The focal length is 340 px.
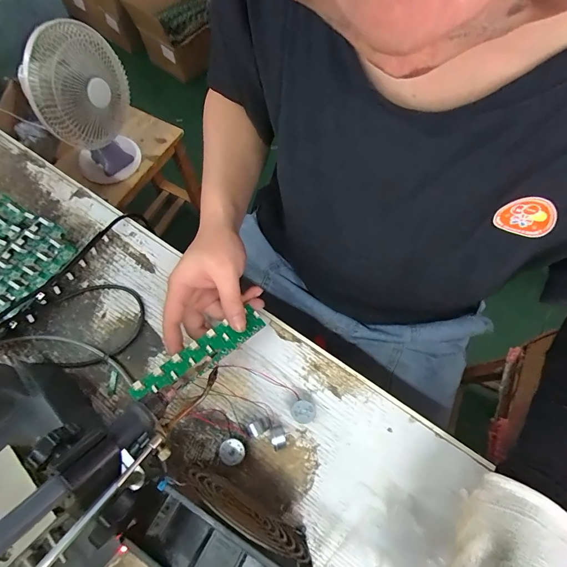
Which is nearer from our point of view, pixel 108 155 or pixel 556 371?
pixel 556 371

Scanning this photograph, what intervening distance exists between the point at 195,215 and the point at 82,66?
61.8 centimetres

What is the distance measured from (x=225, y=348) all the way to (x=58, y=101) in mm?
575

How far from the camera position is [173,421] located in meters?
0.24

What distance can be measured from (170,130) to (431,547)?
0.97 meters

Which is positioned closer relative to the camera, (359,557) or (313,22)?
(313,22)

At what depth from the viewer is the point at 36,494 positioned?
180 mm

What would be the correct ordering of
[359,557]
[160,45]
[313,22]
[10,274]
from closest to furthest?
1. [313,22]
2. [359,557]
3. [10,274]
4. [160,45]

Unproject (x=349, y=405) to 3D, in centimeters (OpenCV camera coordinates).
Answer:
(6.8, 12.6, 34.7)

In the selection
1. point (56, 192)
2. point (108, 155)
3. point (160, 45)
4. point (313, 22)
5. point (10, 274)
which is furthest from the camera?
point (160, 45)

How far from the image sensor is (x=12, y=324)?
14.27 inches

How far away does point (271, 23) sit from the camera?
0.27 meters

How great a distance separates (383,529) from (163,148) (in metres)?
0.90

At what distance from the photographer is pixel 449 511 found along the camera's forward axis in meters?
0.31

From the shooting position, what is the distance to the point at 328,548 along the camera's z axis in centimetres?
30.1

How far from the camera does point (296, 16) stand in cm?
25.3

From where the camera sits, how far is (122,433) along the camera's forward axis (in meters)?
0.21

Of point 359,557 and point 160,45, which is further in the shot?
point 160,45

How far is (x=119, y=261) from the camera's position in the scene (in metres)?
0.41

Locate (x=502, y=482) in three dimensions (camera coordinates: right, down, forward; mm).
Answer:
(159, 145, 244)

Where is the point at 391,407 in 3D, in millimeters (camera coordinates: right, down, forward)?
(111, 127, 345)

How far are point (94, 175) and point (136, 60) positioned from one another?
2.865 ft

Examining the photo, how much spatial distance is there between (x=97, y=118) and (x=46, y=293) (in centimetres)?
44.0
